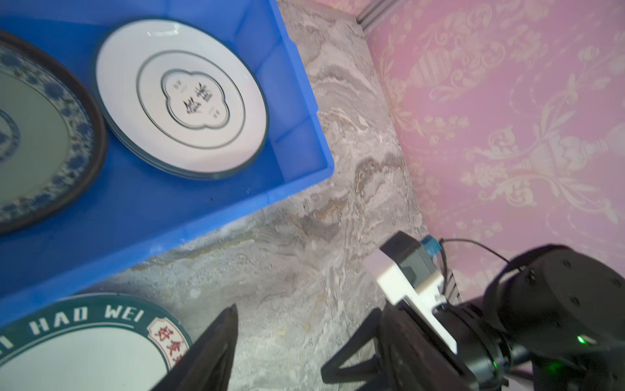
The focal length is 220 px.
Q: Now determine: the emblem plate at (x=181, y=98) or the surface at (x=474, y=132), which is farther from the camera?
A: The surface at (x=474, y=132) is farther.
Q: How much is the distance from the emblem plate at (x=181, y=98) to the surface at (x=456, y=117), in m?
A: approx 0.605 m
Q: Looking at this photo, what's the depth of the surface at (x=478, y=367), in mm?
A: The camera is 179 mm from the surface at (x=478, y=367).
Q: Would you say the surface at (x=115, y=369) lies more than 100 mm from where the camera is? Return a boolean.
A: true
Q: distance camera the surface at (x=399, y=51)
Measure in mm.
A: Approximately 605 mm.
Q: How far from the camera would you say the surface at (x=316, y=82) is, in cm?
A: 43.7 cm, roughly.
